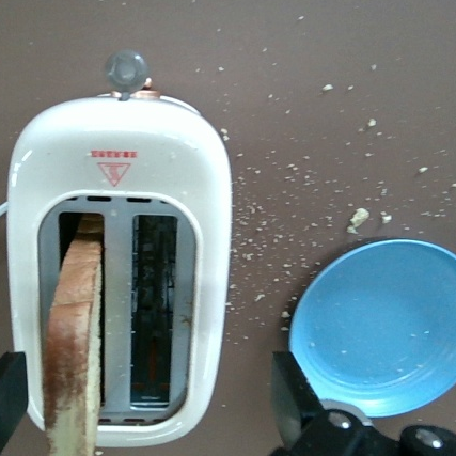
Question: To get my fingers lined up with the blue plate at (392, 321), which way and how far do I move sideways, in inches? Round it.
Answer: Right by 9 inches.

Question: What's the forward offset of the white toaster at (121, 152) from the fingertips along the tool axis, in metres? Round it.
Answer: 0.06 metres.

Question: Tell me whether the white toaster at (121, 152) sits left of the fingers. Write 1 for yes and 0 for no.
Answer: 1

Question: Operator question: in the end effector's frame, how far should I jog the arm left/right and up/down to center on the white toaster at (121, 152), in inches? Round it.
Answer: Left by 1 inch, up by 3 inches.

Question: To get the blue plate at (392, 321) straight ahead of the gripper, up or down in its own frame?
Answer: You'd move down.

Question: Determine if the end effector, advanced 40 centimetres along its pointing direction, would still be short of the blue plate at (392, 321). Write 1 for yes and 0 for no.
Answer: 0

